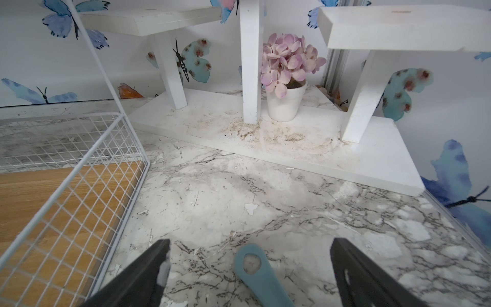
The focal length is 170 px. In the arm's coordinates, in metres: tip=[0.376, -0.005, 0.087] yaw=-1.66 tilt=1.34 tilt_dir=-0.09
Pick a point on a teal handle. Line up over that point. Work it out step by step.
Teal handle: pixel (257, 274)
Going straight down, the gripper lands at: (248, 293)
Error right in the picture ≈ 0.008 m
Error up in the picture ≈ 0.012 m
Picture right, in the arm's axes = (cos(yaw), sin(yaw)) = (cos(-1.66), sin(-1.66)) = (-0.089, -0.996)
Picture up, in the arm's axes = (-sin(yaw), cos(yaw)) = (0.996, -0.089)
Move = error right × picture right + error up × picture up = 0.008 × (-0.089, -0.996) + 0.012 × (0.996, -0.089) = (0.011, -0.009) m
New position = tip + move = (0.376, -0.005) + (0.011, -0.009) = (0.387, -0.014) m
Distance to move = √(0.011² + (-0.009)²) = 0.014 m
Lined up already (within 0.02 m)? 0.014 < 0.02, so yes
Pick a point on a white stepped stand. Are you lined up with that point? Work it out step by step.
White stepped stand: pixel (306, 149)
Going straight down, the gripper lands at: (248, 293)
Error right in the picture ≈ 0.086 m
Error up in the picture ≈ 0.159 m
Picture right, in the arm's axes = (cos(yaw), sin(yaw)) = (cos(-1.66), sin(-1.66)) = (-0.089, -0.996)
Picture up, in the arm's axes = (-sin(yaw), cos(yaw)) = (0.996, -0.089)
Move = error right × picture right + error up × picture up = 0.086 × (-0.089, -0.996) + 0.159 × (0.996, -0.089) = (0.151, -0.100) m
New position = tip + move = (0.376, -0.005) + (0.151, -0.100) = (0.527, -0.105) m
Distance to move = √(0.151² + (-0.100)²) = 0.181 m
Lined up (within 0.02 m)? 0.181 ≥ 0.02, so no
